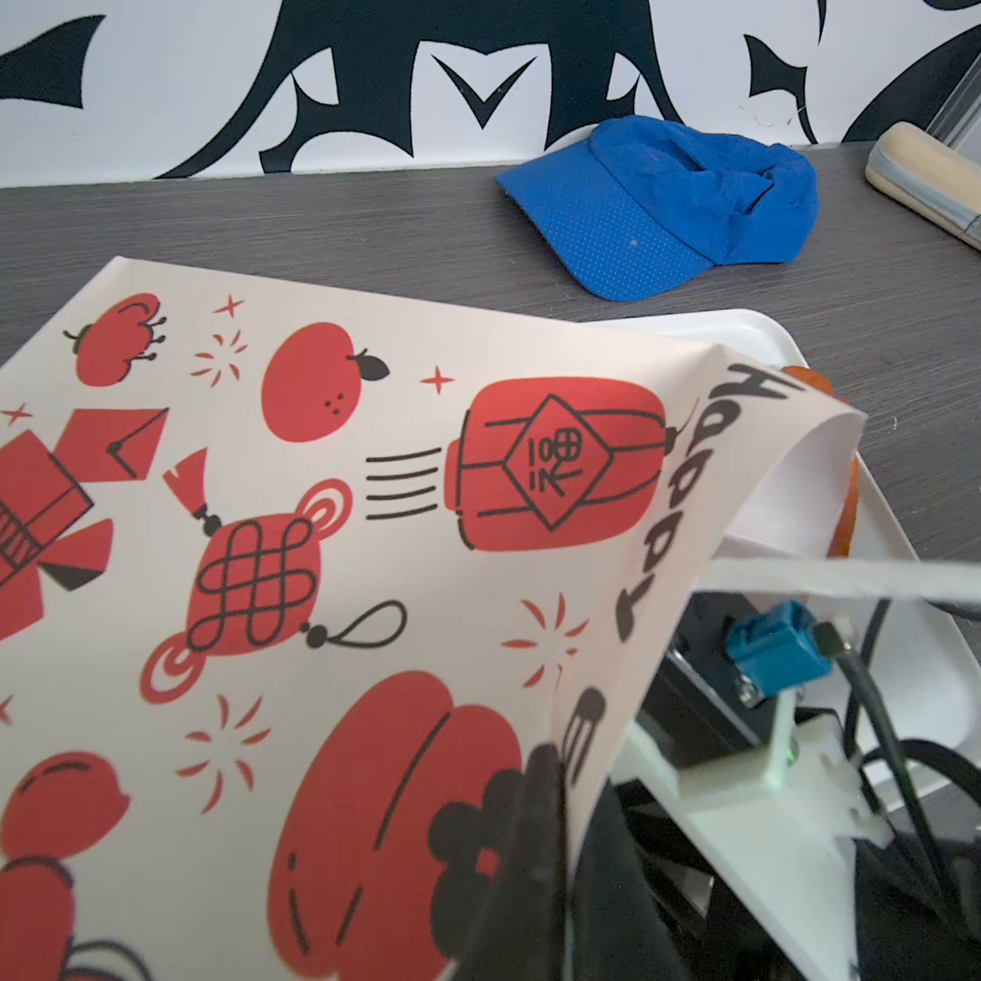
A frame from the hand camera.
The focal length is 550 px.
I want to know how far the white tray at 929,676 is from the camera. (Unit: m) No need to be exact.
It's 0.32 meters away.

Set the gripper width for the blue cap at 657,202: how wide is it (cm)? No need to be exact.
14 centimeters or so.

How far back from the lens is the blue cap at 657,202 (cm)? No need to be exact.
Estimated at 42 centimeters.

